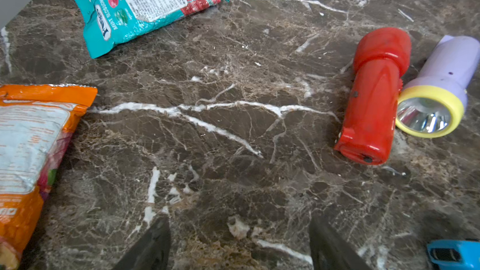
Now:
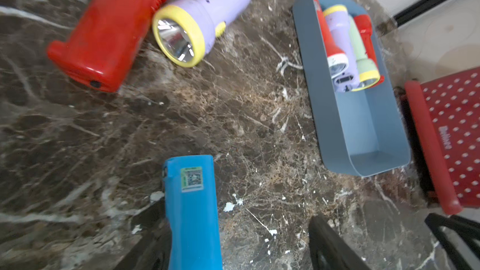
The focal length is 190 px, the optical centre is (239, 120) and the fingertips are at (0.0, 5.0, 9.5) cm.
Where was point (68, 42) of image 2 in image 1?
[354, 129]
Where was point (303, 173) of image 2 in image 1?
out of view
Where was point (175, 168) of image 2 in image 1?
[470, 255]
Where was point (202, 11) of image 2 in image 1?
[456, 85]
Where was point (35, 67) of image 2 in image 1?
[314, 144]
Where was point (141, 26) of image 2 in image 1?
[395, 107]
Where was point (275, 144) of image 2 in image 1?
out of view
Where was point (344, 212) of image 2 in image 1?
out of view
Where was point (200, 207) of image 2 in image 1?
out of view
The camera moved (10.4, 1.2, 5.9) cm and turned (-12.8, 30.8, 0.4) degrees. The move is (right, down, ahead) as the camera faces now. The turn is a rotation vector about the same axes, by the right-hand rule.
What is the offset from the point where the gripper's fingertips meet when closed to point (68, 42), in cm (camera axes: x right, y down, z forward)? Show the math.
Match in image 1: (354, 129)
Lens distortion: small
Corrected for the turn = (354, 129) rotated by (12.8, -30.8, -0.4) degrees = (241, 87)
Disparity in x = 241 - 68 = 173 px
Pixels from centre = 241 - 239 = 2 px
Depth = (focal length · move right - pixels from centre · move ahead) / disparity = (190 · 10.4 - 2 · 5.9) / 173 = (1976 - 11.8) / 173 = 1964.2 / 173 = 11.4 cm
Right of the camera ≈ -10.3 cm
Down from the camera ≈ -4.4 cm
Offset = (right, down, depth) - fingertips = (-10.3, -4.4, 11.4) - (0.0, 5.0, 9.5) = (-10.3, -9.4, 1.9) cm
Between the fingers? no
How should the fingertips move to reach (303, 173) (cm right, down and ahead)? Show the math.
Match in image 1: out of view, so can't triangulate
Depth ≈ 23.3 cm
Right of the camera ≈ 7.9 cm
Down from the camera ≈ 6.1 cm
Offset = (right, down, depth) - fingertips = (7.9, 6.1, 23.3) - (0.0, 5.0, 9.5) = (7.9, 1.1, 13.8) cm
Between the fingers? no
